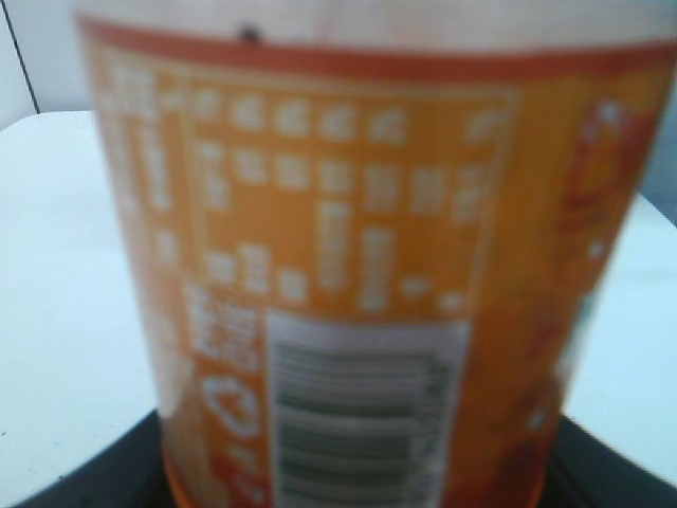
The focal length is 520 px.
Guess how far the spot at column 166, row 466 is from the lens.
It's roughly 7.7 centimetres from the lens.

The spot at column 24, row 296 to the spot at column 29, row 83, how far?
Somewhere around 40.5 centimetres.

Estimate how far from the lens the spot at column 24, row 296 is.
Maybe 28.2 centimetres.

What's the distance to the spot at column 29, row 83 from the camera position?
58.5 centimetres.

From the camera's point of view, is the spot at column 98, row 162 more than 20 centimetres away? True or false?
True.

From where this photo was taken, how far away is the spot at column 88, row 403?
About 21.5 centimetres from the camera.

